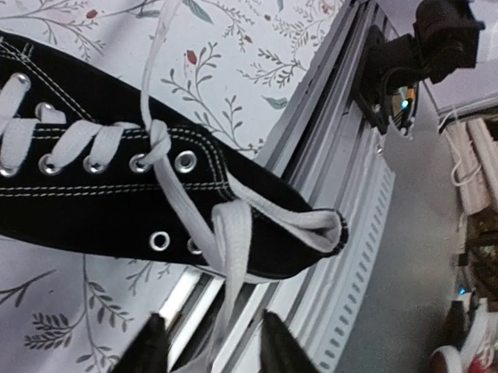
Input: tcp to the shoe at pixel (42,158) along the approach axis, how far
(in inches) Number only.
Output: 1.0
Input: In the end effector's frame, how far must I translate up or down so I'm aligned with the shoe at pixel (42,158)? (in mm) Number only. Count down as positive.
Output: -50
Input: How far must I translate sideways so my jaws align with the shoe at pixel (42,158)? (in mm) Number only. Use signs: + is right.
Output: -61
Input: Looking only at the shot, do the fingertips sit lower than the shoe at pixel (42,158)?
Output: yes
